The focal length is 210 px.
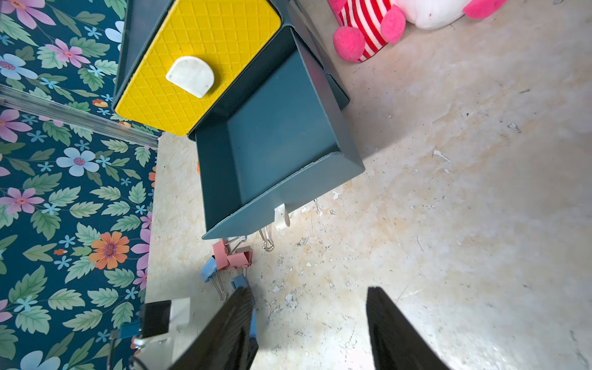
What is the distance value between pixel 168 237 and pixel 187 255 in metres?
0.124

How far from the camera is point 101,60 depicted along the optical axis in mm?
604

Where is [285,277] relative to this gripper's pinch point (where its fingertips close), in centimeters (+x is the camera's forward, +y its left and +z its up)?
(22.7, 3.1, -9.1)

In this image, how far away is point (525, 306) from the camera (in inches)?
6.89

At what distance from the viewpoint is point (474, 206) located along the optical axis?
0.206 meters

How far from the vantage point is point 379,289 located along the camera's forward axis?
0.088 metres

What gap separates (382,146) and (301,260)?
0.190 m

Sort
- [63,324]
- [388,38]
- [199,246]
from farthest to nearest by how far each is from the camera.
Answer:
[63,324] > [199,246] > [388,38]

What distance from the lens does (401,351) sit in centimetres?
6.0

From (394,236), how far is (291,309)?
18.3 centimetres

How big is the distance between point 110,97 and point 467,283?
0.995 m

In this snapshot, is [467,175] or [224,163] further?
[224,163]

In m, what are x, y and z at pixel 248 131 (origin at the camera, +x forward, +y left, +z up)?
(0.296, 0.081, 0.065)

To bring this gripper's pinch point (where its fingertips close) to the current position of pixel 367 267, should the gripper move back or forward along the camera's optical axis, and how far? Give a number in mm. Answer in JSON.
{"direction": "forward", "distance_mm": 159}

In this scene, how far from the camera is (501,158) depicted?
0.659 ft

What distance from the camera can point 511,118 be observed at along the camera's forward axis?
201 millimetres

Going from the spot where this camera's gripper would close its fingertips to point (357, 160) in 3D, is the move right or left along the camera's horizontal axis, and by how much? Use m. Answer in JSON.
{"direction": "right", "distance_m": 0.047}

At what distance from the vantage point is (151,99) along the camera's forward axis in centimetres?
21.0

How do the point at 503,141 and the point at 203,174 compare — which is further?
the point at 203,174

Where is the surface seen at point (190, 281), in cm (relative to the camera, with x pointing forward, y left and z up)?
(47.8, 26.5, -21.8)

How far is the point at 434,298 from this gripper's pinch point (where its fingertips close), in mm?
186

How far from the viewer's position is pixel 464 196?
0.696 ft

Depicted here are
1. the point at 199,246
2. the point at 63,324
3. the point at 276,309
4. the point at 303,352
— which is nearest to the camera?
the point at 303,352

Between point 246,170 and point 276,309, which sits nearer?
point 246,170

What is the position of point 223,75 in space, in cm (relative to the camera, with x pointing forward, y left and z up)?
(21.0, 8.3, 9.9)

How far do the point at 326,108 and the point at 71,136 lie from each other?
2.960ft

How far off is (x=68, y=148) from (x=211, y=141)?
0.704 metres
